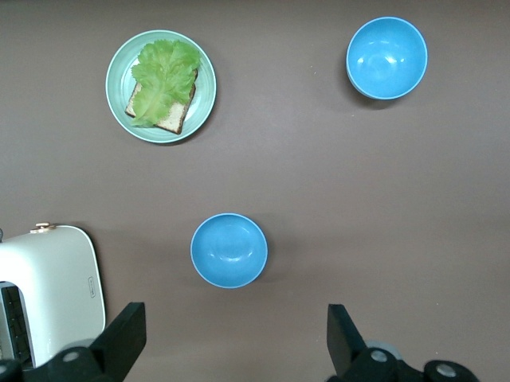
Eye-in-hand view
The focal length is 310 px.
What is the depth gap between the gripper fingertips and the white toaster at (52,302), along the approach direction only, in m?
0.28 metres in the pointing direction.
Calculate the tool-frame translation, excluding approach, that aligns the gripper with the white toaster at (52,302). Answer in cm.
Move the gripper 30 centimetres to the left and 13 centimetres down.
